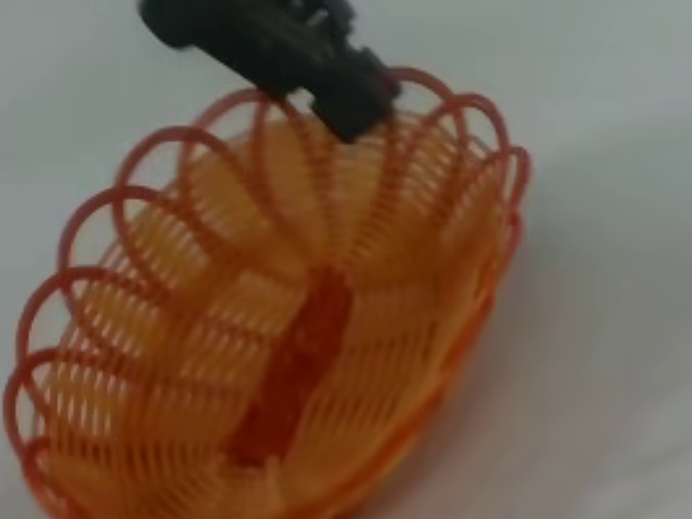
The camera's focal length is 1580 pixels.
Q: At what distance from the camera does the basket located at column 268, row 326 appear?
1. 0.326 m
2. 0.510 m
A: 2. 0.510 m
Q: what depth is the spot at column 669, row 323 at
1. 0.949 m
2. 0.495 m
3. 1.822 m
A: 2. 0.495 m
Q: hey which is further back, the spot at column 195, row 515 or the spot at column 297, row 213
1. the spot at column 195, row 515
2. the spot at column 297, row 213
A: 2. the spot at column 297, row 213
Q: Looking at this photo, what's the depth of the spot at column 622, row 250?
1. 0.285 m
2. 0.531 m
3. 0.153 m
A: 2. 0.531 m
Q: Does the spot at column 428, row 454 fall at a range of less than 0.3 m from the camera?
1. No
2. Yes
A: 1. No
